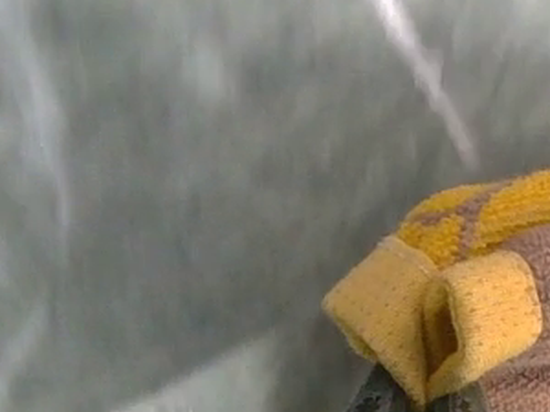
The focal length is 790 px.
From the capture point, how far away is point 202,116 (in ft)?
0.485

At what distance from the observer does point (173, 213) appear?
15.0 centimetres

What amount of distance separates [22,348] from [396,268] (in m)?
0.066

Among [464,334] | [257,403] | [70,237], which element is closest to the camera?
[464,334]

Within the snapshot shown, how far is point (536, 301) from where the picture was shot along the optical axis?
0.418ft

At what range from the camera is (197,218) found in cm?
15.2

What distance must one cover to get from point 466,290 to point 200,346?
61 mm

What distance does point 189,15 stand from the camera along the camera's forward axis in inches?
5.64

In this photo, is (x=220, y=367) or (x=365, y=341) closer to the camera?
(x=365, y=341)

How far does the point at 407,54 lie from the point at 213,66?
40 mm

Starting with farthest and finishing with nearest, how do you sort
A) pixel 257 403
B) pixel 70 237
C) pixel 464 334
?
pixel 257 403 → pixel 70 237 → pixel 464 334

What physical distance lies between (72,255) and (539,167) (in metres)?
0.105

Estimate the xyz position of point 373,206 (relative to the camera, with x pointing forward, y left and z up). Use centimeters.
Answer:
(16.6, -2.1, 0.0)

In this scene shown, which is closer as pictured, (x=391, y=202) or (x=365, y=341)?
(x=365, y=341)

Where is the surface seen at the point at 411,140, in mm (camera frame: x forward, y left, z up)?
(166, -29, 14)

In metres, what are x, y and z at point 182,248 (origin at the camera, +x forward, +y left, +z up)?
(0.152, 0.016, -0.008)

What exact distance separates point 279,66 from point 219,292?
0.144 feet

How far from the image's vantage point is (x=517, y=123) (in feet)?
0.581

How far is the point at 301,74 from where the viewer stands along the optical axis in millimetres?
153

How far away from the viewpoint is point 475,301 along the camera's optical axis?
11.7cm

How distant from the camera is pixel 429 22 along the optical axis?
16.2 cm
